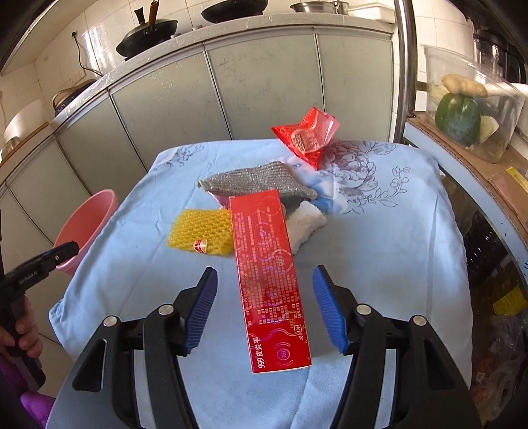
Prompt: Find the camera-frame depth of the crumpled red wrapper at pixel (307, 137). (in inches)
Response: Roughly 10.0 in.

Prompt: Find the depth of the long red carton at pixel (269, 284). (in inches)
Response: Roughly 5.2 in.

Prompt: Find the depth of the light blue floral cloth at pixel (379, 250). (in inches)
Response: Roughly 6.8 in.

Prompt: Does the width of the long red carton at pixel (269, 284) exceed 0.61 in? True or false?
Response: True.

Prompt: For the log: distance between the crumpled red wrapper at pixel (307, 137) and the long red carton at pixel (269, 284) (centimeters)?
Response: Roughly 20.6 cm.

